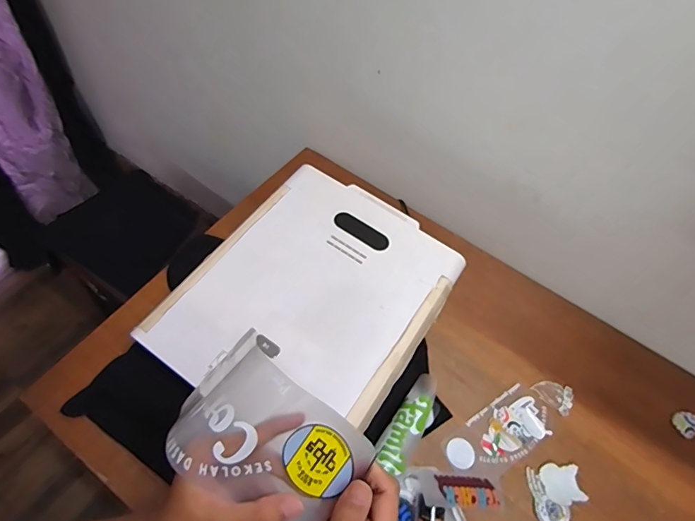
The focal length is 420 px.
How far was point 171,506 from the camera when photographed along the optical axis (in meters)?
0.311

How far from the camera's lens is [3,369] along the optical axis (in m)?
1.442

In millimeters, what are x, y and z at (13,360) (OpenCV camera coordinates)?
(-1239, 370, 1476)

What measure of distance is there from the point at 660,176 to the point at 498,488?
26.34 inches

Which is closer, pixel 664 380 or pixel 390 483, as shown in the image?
pixel 390 483

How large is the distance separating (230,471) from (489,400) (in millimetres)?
714

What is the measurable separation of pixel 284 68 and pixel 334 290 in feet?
4.569

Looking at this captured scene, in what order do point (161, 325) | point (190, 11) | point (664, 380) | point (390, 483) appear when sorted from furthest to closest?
point (190, 11), point (664, 380), point (161, 325), point (390, 483)

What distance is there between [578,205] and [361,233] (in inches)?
19.29

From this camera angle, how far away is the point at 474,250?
3.736ft

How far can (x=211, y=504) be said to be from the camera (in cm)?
30.9

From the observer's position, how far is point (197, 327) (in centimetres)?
70.7

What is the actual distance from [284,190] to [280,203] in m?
0.042

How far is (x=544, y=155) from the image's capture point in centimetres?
95.2

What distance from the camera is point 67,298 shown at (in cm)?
159.9

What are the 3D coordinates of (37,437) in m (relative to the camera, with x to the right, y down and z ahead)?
(-1.037, 0.590, 1.337)

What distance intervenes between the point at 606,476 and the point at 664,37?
0.798 m

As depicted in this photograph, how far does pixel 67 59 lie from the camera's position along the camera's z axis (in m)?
1.649

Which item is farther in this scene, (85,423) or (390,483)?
(85,423)

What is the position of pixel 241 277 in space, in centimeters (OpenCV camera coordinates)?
(-19.3, 3.0, 75.6)

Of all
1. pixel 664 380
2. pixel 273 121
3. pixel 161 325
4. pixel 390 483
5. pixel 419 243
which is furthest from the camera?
pixel 273 121

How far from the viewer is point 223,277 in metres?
0.750

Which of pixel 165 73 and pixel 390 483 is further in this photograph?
pixel 165 73
